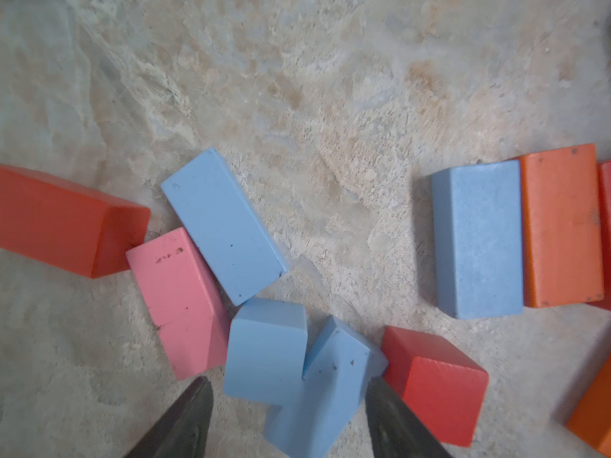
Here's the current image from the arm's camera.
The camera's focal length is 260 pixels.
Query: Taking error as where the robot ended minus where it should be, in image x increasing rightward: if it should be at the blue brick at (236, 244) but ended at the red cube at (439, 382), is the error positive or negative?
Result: positive
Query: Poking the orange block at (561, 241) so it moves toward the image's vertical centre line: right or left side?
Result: right
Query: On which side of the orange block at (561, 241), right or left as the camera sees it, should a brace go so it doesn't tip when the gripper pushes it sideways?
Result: right
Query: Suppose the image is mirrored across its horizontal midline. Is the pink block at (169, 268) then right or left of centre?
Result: left
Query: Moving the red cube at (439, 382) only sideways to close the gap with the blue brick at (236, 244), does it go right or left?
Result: left
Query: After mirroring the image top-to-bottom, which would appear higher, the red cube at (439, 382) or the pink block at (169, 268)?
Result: the red cube
